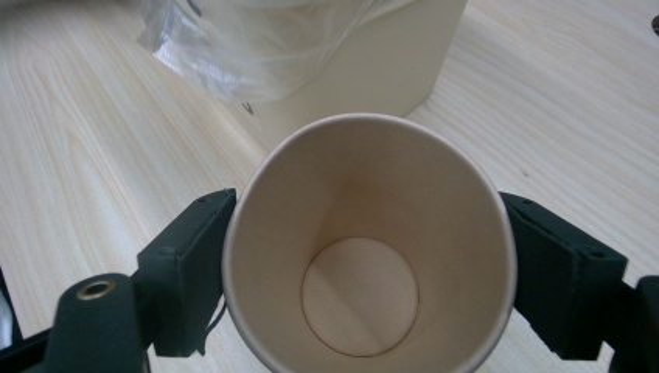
camera to the spot at (311,291) distance pls
In inches, please. Roughly is fine.
5
camera to the spot at (50,118) distance pls
In inches, please. Roughly is fine.
10
camera to the spot at (196,255) distance pls
In inches, please. Roughly is fine.
3
camera to the spot at (44,196) distance pls
In inches, please. Roughly is fine.
9
camera to the spot at (358,216) distance pls
In inches, please. Roughly is fine.
5
